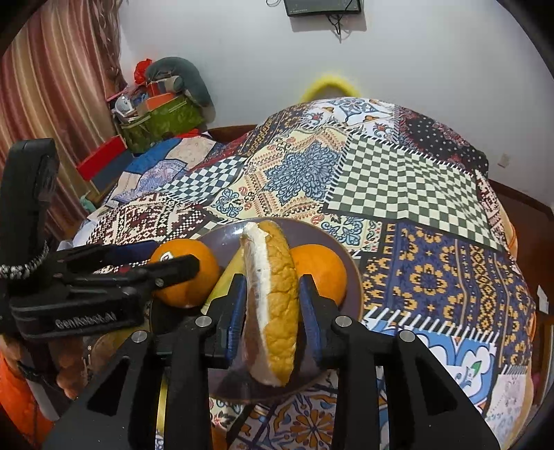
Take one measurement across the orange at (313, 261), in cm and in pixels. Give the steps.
Real span ≈ 4.9 cm
Edge pixels: (295, 247), (346, 289)
Apparent span = sqrt((346 - 295)^2 + (289 - 247)^2) = 66 px
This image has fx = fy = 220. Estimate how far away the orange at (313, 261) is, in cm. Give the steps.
Distance from the camera = focal length * real span / apparent span = 220 * 4.9 / 66 = 16.3 cm
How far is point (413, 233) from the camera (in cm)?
19.9
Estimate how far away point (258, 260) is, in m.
0.129
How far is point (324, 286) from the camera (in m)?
0.138
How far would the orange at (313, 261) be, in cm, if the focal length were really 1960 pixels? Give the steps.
Distance from the camera = focal length * real span / apparent span = 1960 * 4.9 / 66 = 145.5 cm
